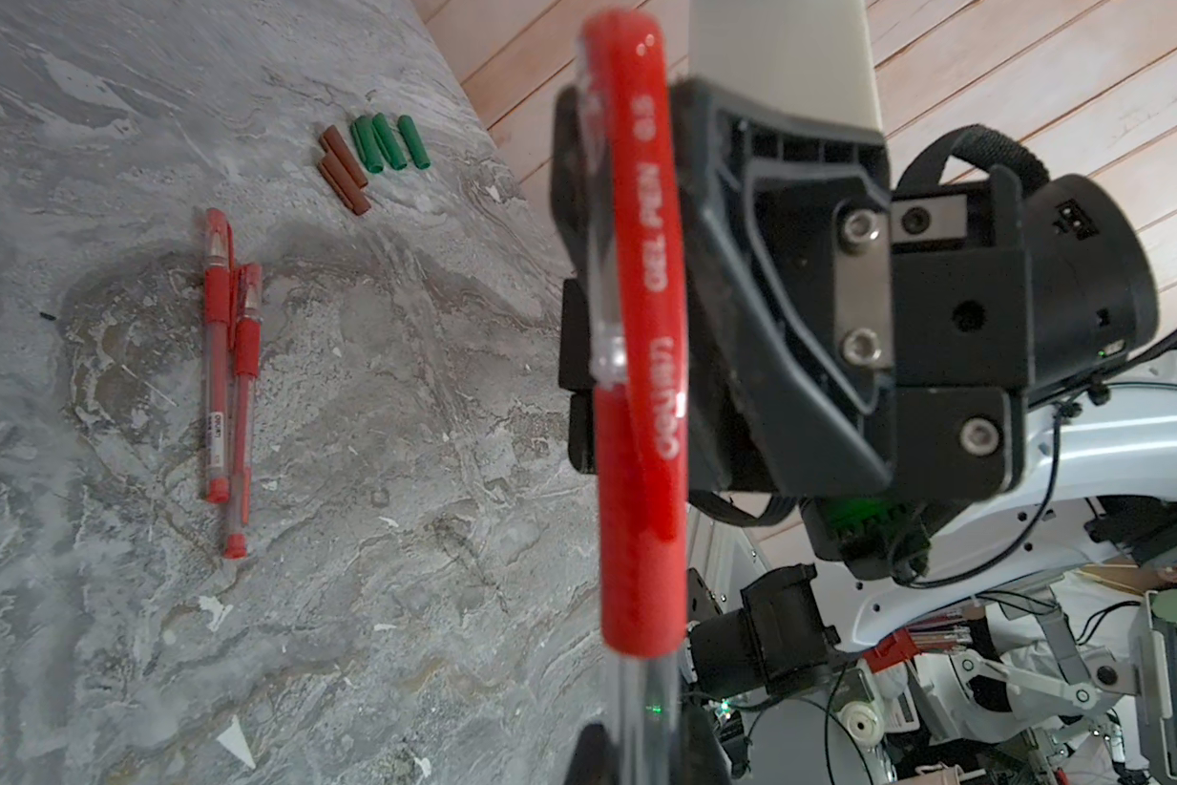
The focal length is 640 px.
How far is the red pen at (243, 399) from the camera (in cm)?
32.0
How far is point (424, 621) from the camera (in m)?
0.351
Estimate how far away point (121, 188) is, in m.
0.304
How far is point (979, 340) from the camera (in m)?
0.133
